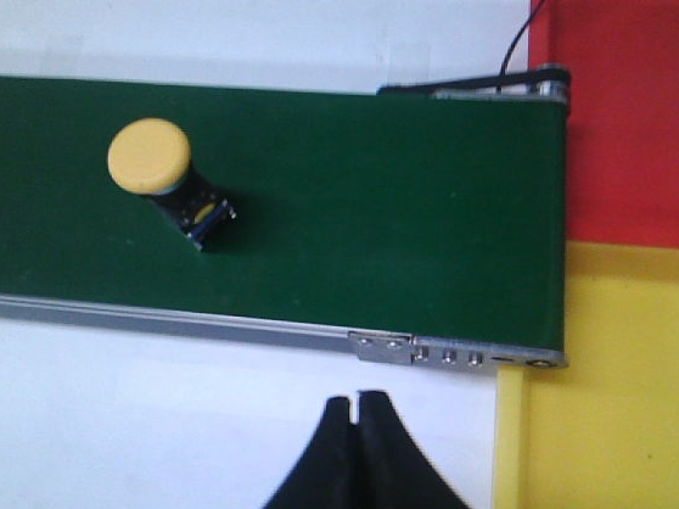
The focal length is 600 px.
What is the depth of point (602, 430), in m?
0.352
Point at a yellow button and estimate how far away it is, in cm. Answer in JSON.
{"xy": [150, 155], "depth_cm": 26.6}
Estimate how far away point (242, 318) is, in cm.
32.5
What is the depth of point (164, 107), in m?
0.370
